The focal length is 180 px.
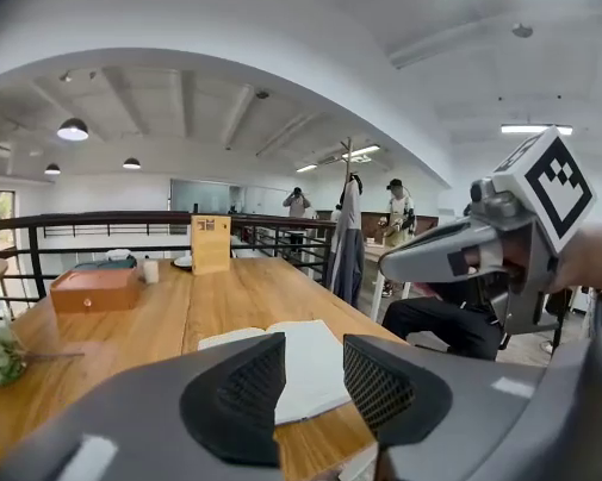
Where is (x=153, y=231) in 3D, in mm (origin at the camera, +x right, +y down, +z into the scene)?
(-4689, -319, 4834)

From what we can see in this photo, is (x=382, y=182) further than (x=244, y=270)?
Yes

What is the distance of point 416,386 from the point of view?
4.4cm

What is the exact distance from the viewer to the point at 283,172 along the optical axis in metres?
6.423

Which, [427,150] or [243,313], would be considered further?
[427,150]

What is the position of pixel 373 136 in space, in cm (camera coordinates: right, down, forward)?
(92.2, -136.2, 203.6)

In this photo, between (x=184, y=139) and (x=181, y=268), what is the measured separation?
242.13 inches

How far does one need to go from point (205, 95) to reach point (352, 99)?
3512 millimetres

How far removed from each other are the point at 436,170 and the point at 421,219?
5.513 feet

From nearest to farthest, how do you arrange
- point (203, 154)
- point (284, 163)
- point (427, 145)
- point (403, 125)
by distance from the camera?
point (403, 125), point (427, 145), point (203, 154), point (284, 163)

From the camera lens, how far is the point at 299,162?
6.221 meters

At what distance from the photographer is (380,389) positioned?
0.061 m

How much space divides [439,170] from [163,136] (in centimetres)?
737.5

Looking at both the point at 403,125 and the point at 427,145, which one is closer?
the point at 403,125

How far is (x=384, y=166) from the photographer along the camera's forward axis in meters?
4.675

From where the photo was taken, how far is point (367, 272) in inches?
138.08

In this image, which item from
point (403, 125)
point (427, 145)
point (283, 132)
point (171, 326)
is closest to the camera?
point (171, 326)

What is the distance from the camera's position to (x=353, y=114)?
1.650m

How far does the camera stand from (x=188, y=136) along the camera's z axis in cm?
478.8

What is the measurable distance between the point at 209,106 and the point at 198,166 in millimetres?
2208

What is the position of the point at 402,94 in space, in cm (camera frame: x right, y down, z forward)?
(146.7, -220.1, 201.5)

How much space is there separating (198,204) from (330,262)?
6019 mm

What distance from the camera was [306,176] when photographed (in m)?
6.498
